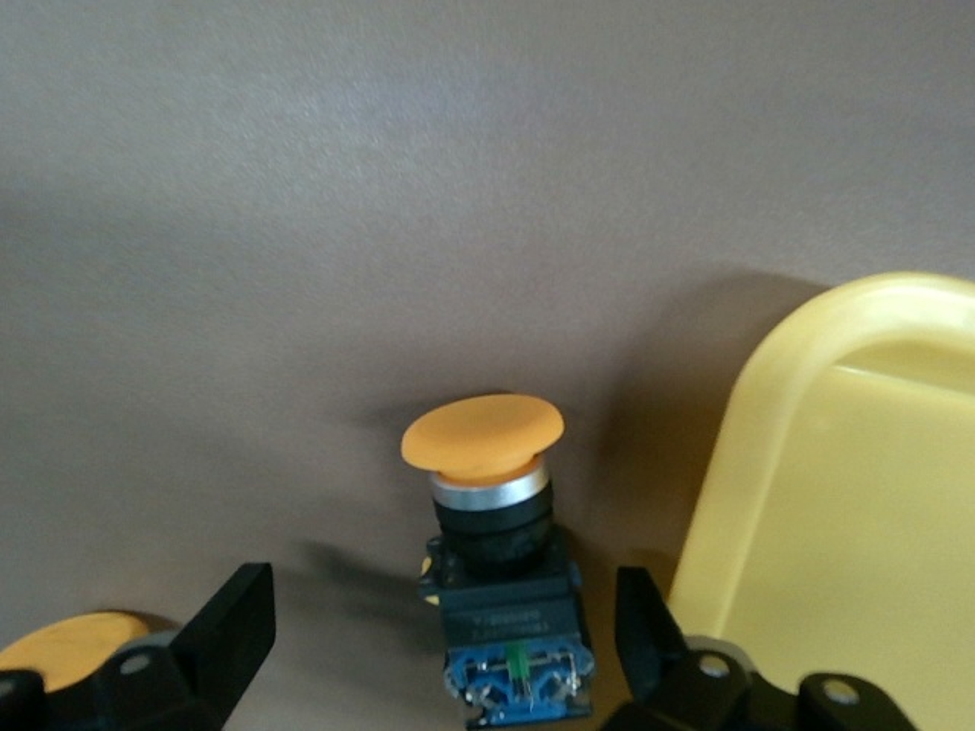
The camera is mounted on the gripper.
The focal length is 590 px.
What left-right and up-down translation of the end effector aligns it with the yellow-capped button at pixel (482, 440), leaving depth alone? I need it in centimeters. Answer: 0.8 cm to the right, 4.7 cm up
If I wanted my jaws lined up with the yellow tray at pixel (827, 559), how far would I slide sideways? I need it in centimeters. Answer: 10.4 cm to the right
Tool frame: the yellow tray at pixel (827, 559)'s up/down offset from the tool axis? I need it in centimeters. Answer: 0.7 cm up
